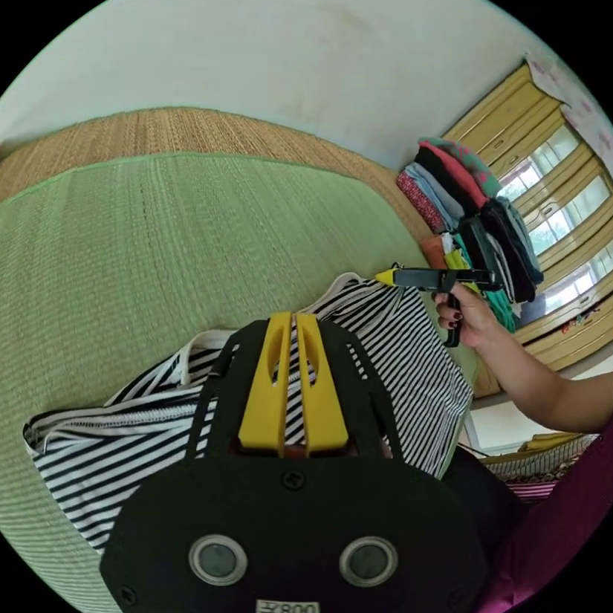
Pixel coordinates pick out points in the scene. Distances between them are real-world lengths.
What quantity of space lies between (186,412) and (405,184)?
1.59 meters

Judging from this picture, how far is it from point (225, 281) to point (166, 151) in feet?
1.44

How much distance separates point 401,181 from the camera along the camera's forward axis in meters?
1.20

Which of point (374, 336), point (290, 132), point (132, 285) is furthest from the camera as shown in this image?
point (290, 132)

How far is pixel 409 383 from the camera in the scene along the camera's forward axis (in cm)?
42.5

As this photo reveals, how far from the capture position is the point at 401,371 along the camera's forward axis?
0.43m

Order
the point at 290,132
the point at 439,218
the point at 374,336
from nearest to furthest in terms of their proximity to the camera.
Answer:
the point at 374,336
the point at 290,132
the point at 439,218

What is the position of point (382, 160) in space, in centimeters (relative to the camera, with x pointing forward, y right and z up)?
(135.3, 60.0, 114.1)

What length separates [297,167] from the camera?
24.34 inches

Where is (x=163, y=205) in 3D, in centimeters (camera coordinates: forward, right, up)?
(31.6, -26.7, 19.8)

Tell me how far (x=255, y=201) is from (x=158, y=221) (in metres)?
0.22

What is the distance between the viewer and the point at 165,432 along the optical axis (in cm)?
18.0

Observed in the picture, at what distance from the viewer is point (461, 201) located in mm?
1055

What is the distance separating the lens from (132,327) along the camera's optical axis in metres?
0.22

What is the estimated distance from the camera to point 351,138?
1.11 metres

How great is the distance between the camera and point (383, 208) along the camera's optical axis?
83.7 cm

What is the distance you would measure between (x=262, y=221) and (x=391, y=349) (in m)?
0.39

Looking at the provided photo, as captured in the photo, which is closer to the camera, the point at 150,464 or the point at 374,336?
the point at 150,464

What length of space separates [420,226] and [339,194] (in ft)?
2.15

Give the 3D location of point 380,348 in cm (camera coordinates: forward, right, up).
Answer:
(41.6, 15.6, -8.5)

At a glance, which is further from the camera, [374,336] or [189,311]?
[374,336]

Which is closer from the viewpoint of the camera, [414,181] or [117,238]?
[117,238]

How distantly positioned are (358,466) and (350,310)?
0.38 meters
